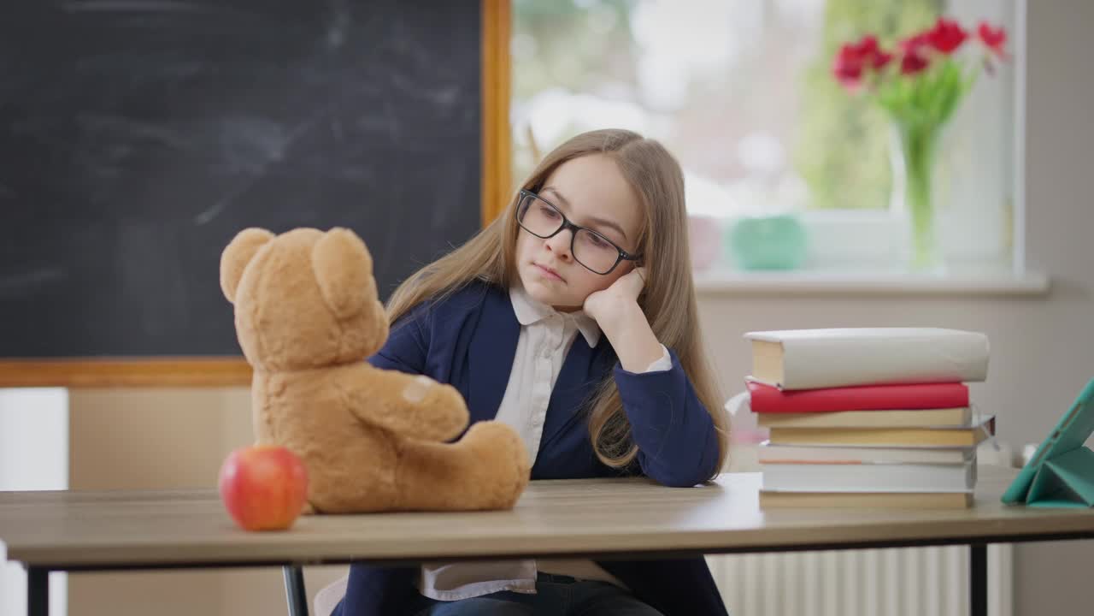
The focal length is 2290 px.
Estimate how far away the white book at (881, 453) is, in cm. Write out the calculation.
Edge pixels: (758, 452), (977, 453)
Real size: about 21.3 cm
Size in pixels = sqrt((977 - 758)^2 + (453 - 452)^2) = 219 px
Depth = focal length * real size / size in pixels = 2290 * 21.3 / 219 = 222.7 cm
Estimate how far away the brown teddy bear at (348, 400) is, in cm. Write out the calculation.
Edge pixels: (244, 229), (471, 510)
Real size: about 33.3 cm
Size in pixels = sqrt((471 - 244)^2 + (510 - 229)^2) = 361 px
Depth = focal length * real size / size in pixels = 2290 * 33.3 / 361 = 211.2 cm
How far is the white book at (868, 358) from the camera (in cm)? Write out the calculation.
Edge pixels: (752, 361), (990, 350)
Real size: about 23.1 cm
Size in pixels = sqrt((990 - 752)^2 + (361 - 350)^2) = 238 px
Depth = focal length * real size / size in pixels = 2290 * 23.1 / 238 = 222.3 cm
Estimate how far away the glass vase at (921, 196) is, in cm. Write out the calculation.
Edge pixels: (918, 126), (918, 267)
Real size: about 22.1 cm
Size in pixels = 267 - 126 = 141 px
Depth = focal length * real size / size in pixels = 2290 * 22.1 / 141 = 358.9 cm
